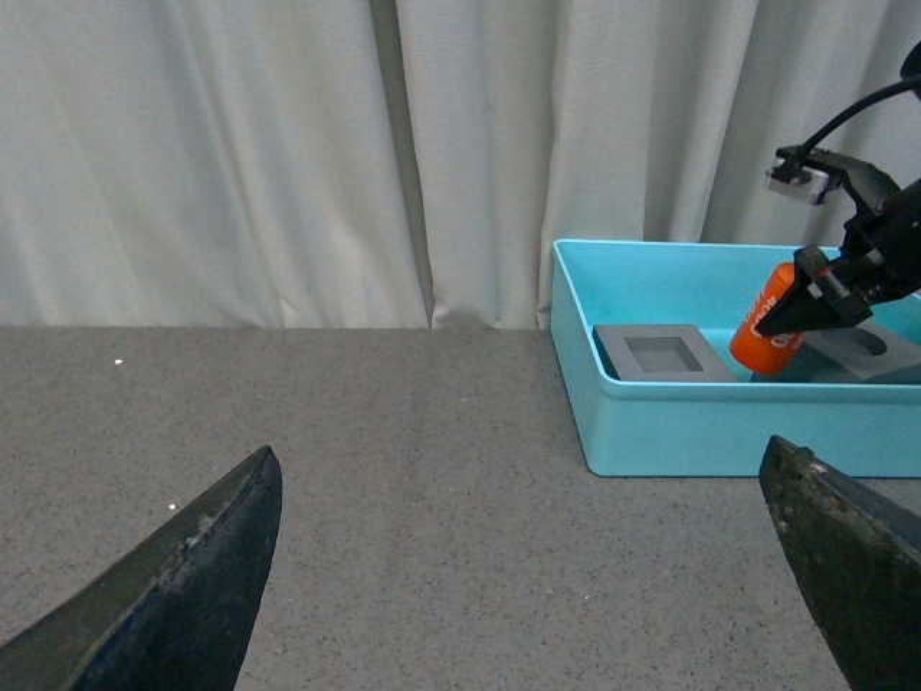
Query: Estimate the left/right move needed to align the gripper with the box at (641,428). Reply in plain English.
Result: It's 123 mm to the right.
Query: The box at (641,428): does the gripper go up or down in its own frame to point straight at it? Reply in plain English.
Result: Move down.
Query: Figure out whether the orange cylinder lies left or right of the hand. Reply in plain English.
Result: I'd say right.
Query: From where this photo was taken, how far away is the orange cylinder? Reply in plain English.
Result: I'd estimate 475 mm.
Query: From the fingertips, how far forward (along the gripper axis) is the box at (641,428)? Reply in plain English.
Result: About 257 mm, forward only.
